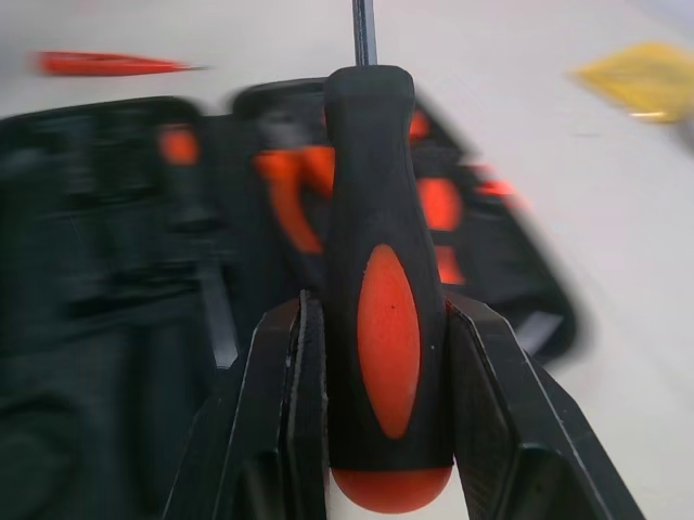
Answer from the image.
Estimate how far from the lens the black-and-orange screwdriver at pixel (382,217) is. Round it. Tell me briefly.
3 in, roughly.
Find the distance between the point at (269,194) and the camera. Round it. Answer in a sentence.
That's 10 in.
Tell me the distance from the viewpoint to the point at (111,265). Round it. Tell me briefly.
Close to 9 in.
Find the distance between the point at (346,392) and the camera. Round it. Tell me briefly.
Close to 3 in.
